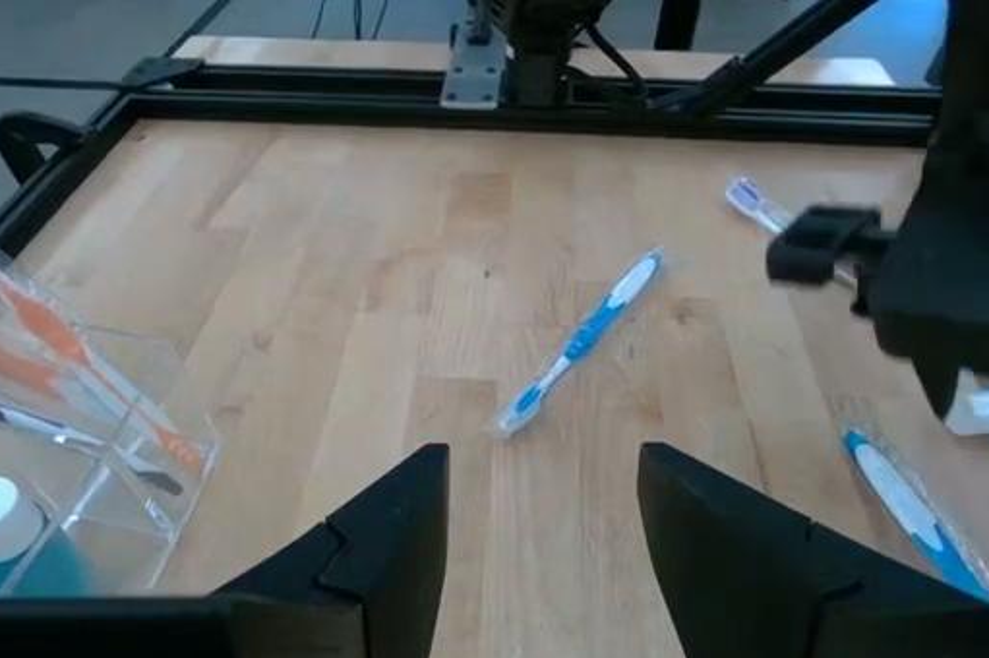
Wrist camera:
How deep is the toothbrush seen at (x=513, y=417) relative to the fingertips, in the gripper's pointing direction? In cm, please. A rough figure will do.

21 cm

